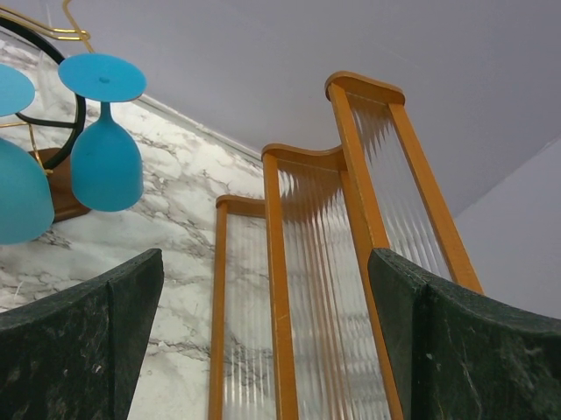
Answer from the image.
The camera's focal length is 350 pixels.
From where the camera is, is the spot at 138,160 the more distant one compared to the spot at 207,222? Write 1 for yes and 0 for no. 0
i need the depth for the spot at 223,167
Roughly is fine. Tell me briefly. 68 cm or so.
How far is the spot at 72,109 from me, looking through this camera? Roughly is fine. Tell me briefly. 63 cm, roughly.
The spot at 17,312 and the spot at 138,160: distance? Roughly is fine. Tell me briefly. Best guess: 36 cm.
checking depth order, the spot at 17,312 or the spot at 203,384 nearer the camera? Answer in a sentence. The spot at 17,312 is nearer the lens.
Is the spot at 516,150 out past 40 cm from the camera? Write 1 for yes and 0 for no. 1
